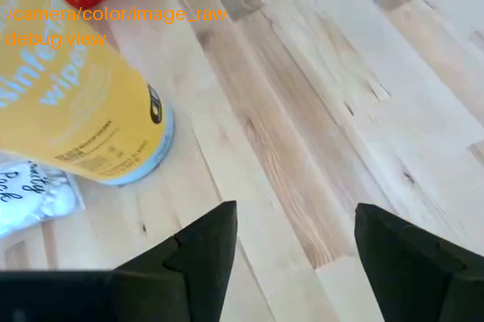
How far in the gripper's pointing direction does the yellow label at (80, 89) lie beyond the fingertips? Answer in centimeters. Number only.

8.8

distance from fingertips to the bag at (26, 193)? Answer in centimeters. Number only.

28.0

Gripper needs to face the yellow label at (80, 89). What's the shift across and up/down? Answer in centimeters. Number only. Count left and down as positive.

12.8, -3.5

